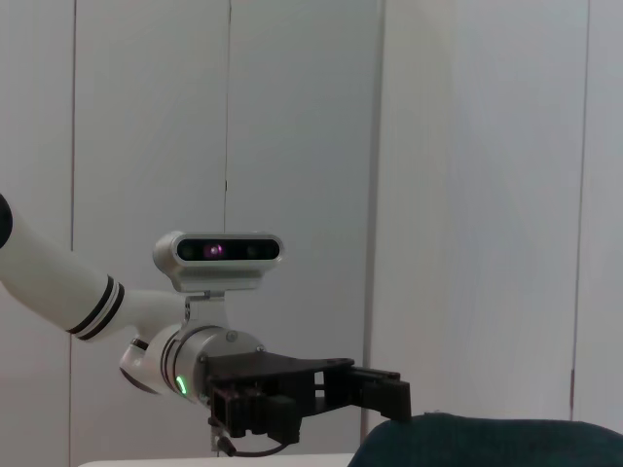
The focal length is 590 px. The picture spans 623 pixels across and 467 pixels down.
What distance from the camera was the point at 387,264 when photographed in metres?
1.301

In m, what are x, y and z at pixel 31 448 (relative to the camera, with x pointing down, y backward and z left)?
(0.513, -1.431, 0.689)

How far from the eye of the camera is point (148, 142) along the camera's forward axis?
138.5 cm

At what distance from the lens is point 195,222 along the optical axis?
1.412m

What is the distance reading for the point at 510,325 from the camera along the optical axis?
80.1 centimetres

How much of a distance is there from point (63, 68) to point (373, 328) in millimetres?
932

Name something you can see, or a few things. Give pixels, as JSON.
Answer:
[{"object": "bag", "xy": [487, 443]}]

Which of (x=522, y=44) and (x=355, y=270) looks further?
(x=355, y=270)

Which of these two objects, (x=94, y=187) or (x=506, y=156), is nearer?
(x=506, y=156)

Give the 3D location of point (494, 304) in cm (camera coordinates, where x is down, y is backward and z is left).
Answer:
(9.8, -84.4, -25.1)

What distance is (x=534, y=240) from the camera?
0.749m

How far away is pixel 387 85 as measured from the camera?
1.328 m

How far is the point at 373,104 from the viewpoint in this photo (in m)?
1.424

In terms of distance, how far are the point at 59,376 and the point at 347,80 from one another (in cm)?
98.5

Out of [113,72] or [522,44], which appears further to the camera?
[113,72]

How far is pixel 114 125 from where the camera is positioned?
54.17 inches

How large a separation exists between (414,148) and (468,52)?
10.09 inches

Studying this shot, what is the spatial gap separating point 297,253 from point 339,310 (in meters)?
0.178
